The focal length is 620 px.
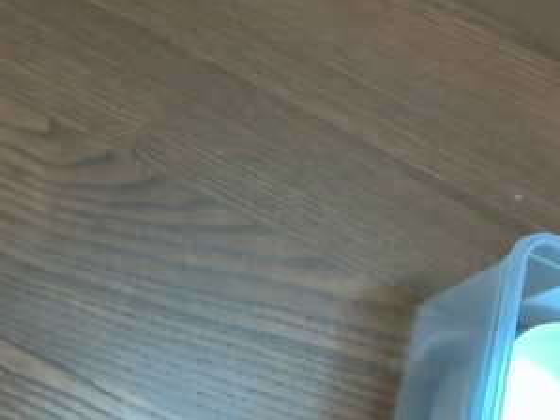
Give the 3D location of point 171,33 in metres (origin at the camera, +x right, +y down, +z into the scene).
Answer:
(-0.070, -0.112, 0.393)

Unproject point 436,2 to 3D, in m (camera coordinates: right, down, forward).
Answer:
(0.116, -0.156, 0.495)

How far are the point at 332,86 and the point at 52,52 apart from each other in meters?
0.18

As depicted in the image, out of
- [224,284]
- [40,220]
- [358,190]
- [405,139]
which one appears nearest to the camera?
[40,220]

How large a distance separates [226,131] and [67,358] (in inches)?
6.56

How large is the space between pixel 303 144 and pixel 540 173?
7.26 inches

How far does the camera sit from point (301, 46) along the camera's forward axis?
1.408ft

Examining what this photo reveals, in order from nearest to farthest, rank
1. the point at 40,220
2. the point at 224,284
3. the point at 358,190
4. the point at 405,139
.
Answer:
1. the point at 40,220
2. the point at 224,284
3. the point at 358,190
4. the point at 405,139

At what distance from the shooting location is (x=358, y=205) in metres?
0.40

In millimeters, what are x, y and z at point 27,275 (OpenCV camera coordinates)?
(-131, 34, 303)

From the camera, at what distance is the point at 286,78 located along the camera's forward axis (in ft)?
1.36

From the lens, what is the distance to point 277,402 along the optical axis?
331 mm

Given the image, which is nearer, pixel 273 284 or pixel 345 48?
pixel 273 284

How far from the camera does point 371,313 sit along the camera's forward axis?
0.37m

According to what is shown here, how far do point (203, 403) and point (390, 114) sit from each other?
235 millimetres

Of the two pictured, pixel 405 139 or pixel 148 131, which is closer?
pixel 148 131

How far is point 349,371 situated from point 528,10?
313 mm

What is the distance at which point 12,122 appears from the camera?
13.01 inches

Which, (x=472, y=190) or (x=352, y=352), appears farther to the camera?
(x=472, y=190)

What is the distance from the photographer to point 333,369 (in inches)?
13.82

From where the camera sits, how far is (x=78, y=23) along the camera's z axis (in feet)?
1.21

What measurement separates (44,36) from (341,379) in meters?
0.27

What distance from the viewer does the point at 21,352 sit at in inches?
11.35
